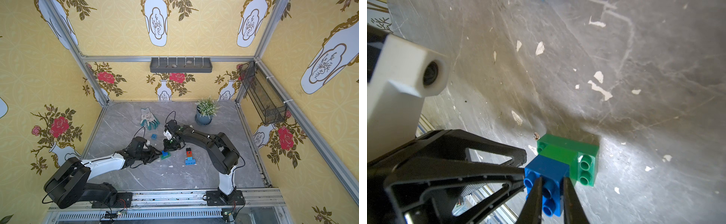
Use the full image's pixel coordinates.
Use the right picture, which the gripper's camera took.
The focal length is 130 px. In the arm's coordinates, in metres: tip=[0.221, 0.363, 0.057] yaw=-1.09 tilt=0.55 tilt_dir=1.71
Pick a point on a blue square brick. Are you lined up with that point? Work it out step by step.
Blue square brick: pixel (548, 168)
Spot straight below the gripper: (551, 184)
Gap right in the picture: about -0.006 m
Gap up in the picture: about 0.009 m
Picture right, in the arm's axes = (cos(yaw), sin(yaw)) = (cos(-1.09), sin(-1.09)) = (0.462, -0.887)
Picture up, in the arm's axes = (-sin(yaw), cos(yaw)) = (0.887, 0.462)
Move = gap right * picture right + gap up * picture up = -0.006 * (0.462, -0.887) + 0.009 * (0.887, 0.462) = (0.005, 0.009) m
New position = tip + move = (0.221, 0.363) + (0.005, 0.009) = (0.226, 0.372) m
Length of the move = sqrt(0.005^2 + 0.009^2) = 0.010 m
Lined up (within 0.02 m)? 0.010 < 0.02, so yes
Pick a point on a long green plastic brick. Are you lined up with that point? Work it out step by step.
Long green plastic brick: pixel (586, 153)
Spot straight below the gripper: (551, 184)
Gap right in the picture: about 0.015 m
Gap up in the picture: about 0.010 m
Picture right, in the arm's axes = (cos(yaw), sin(yaw)) = (cos(-1.09), sin(-1.09)) = (0.462, -0.887)
Picture up, in the arm's axes = (-sin(yaw), cos(yaw)) = (0.887, 0.462)
Move = gap right * picture right + gap up * picture up = 0.015 * (0.462, -0.887) + 0.010 * (0.887, 0.462) = (0.016, -0.009) m
New position = tip + move = (0.221, 0.363) + (0.016, -0.009) = (0.237, 0.354) m
Length of the move = sqrt(0.016^2 + (-0.009)^2) = 0.018 m
Lined up (within 0.02 m)? 0.018 < 0.02, so yes
